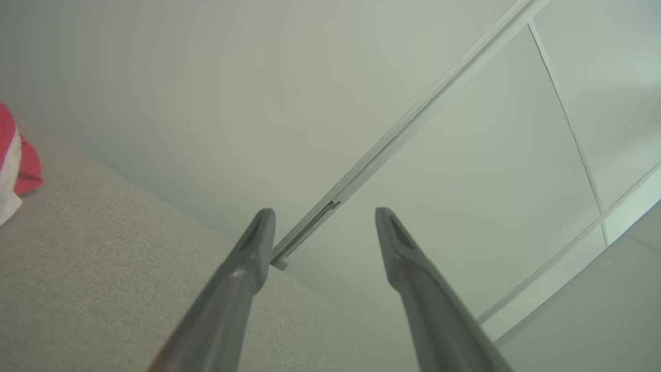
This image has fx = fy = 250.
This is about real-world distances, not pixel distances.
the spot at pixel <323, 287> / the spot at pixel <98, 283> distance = 766 millimeters
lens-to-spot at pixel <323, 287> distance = 925 millimeters
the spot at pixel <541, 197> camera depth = 976 millimeters
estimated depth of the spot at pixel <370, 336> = 581 millimeters
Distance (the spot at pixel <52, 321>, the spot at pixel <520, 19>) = 1015 millimeters
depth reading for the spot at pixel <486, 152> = 831 millimeters
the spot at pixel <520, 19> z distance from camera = 638 millimeters
